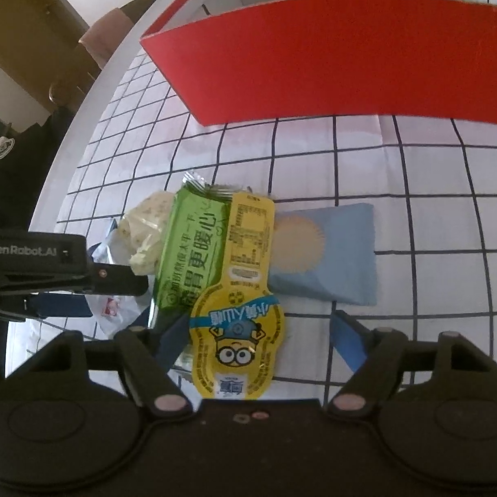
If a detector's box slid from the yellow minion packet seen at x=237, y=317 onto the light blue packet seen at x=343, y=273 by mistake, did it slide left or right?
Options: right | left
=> right
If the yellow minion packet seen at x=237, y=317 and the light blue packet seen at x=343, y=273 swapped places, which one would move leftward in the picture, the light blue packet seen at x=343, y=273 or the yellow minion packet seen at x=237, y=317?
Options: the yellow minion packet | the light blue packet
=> the light blue packet
